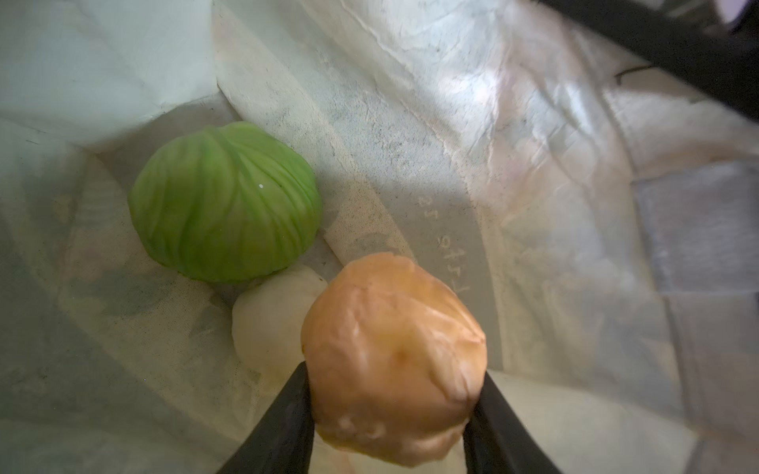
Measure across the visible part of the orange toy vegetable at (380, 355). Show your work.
Physical size ≈ 5.2 cm
Opposite edges: (300, 334), (483, 382)
Size in the image = √((483 − 300)² + (382 − 334)²) = 189 px
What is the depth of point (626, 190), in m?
0.086
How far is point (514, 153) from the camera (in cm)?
11.3
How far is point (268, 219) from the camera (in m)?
0.140
